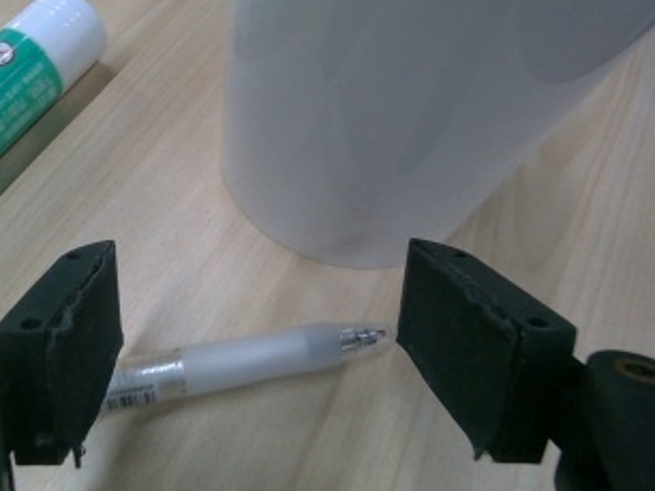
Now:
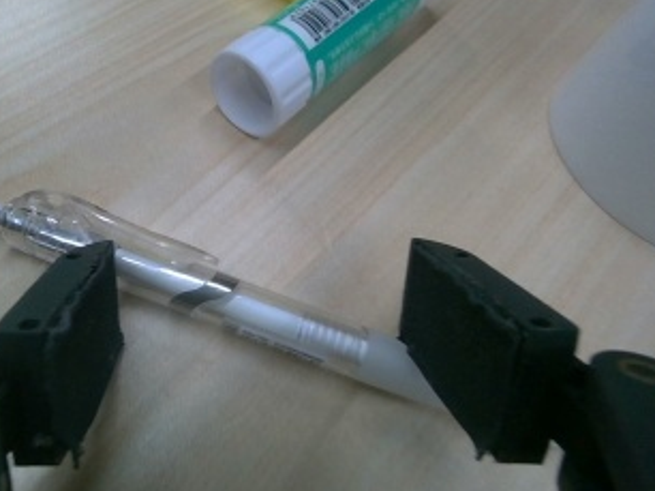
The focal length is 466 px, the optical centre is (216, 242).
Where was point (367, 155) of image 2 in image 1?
[23, 243]
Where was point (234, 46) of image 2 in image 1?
out of view
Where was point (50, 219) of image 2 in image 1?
out of view
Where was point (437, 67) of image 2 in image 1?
[109, 127]
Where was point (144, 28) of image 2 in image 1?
out of view
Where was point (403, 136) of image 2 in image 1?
[64, 211]
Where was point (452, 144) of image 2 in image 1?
[116, 207]
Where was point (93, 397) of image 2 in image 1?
on the gripper
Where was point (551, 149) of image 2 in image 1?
[220, 184]
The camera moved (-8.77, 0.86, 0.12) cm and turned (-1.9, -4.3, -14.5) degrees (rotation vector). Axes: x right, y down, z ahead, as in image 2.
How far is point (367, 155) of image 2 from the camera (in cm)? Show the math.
In image 1: (23, 243)
Lens distortion: small
With the camera's turn undone = (23, 243) rotated by (1.9, 4.3, 14.5) degrees = (70, 185)
Shift in x = 70 − 367 = -297 px
Pixels from centre = 70 − 216 = -146 px
Depth = (focal length × move right − pixels from centre × move ahead) / shift = (466 × (-8.77) − (-146) × 0.12) / (-297) = (-4086.82 − (-17.52)) / (-297) = -4069.3 / (-297) = 13.7 cm
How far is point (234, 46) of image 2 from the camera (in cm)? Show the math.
In image 1: out of view, so can't triangulate
Depth ≈ 11.7 cm
